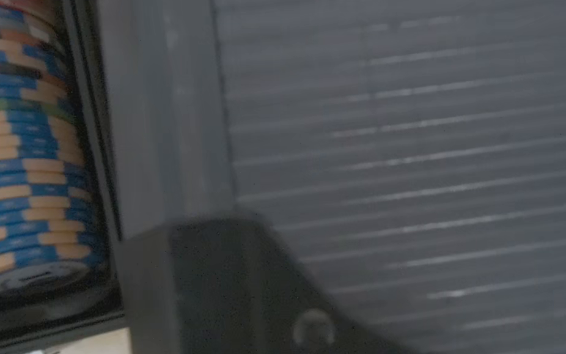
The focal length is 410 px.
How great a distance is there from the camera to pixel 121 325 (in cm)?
12.7

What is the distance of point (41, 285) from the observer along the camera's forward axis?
12.7 centimetres

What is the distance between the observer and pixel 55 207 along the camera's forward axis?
12.5 centimetres

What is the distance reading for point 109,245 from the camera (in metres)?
0.135

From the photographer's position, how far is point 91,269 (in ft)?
0.431

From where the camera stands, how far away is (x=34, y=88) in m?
0.130

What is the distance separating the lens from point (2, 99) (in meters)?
0.125

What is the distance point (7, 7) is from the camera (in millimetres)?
131

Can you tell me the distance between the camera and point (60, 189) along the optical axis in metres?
0.128
